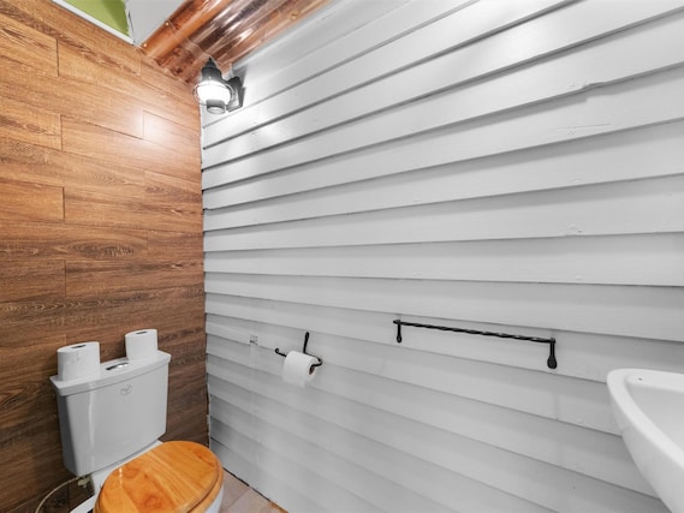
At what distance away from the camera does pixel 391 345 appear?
128cm

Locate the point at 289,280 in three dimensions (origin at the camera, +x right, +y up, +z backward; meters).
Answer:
(-0.28, -0.13, -1.59)

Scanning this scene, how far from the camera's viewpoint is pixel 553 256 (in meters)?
0.96

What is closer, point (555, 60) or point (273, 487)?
point (555, 60)

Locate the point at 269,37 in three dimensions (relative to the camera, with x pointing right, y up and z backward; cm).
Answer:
(-36, 109, -153)

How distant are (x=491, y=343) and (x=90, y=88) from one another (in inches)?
81.9

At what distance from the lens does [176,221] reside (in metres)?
1.82

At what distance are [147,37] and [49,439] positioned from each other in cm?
199

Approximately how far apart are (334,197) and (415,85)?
1.78 ft

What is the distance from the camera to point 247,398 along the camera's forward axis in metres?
1.79

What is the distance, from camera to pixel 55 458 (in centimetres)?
135

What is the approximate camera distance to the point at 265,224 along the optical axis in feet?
5.51

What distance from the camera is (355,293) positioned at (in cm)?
137

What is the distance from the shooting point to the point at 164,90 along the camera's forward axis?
1.74m

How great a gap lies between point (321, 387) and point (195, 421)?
40.9 inches

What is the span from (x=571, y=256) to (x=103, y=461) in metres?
1.98

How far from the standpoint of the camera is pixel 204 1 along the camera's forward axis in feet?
4.51

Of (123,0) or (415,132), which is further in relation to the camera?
(123,0)

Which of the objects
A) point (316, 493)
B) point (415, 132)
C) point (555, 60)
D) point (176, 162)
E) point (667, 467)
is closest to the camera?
point (667, 467)

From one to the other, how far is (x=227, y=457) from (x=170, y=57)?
93.2 inches

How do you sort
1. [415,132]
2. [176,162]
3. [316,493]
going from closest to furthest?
[415,132], [316,493], [176,162]

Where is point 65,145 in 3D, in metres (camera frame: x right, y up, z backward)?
(-1.26, 0.50, -1.37)

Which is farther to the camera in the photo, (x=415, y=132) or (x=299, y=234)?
(x=299, y=234)
